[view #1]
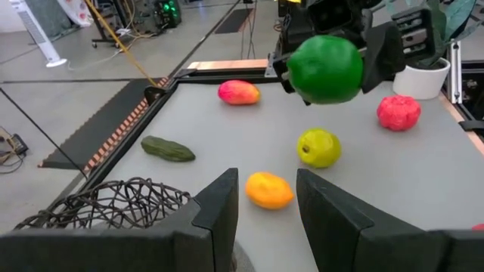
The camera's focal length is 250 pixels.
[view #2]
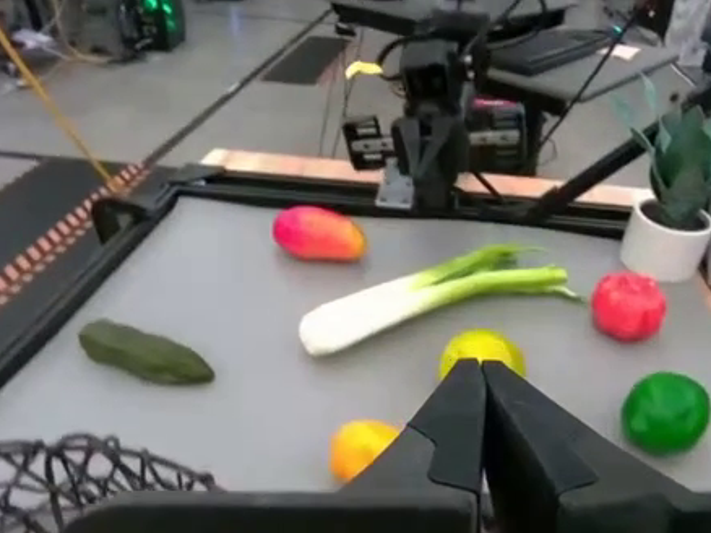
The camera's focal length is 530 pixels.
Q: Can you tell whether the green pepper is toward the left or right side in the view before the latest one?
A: right
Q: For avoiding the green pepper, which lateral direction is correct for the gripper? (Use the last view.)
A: left
